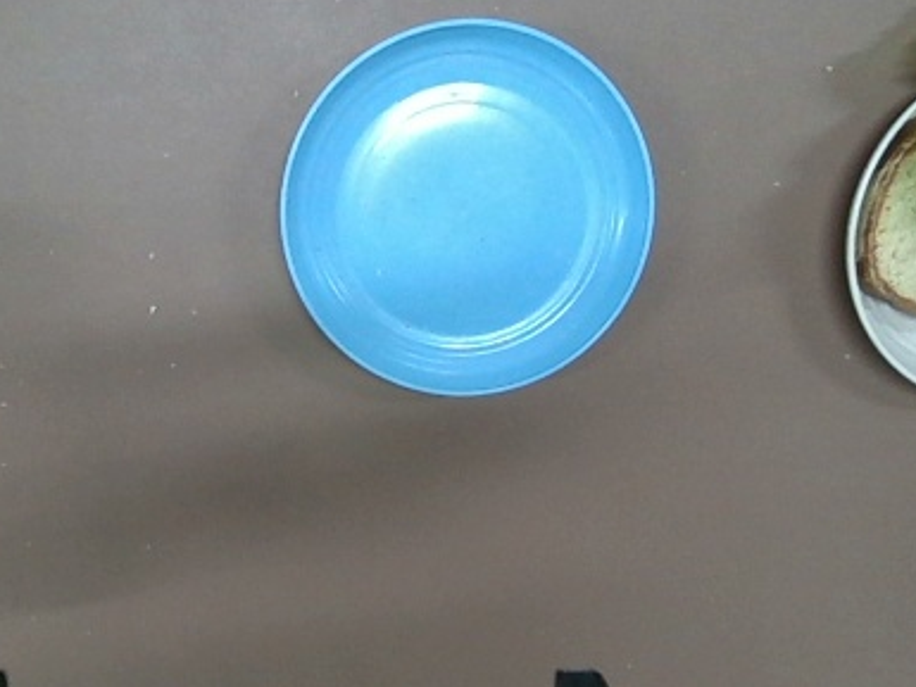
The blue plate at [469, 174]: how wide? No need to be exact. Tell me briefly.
Side to side, the width of the blue plate at [469, 174] is about 0.20 m.
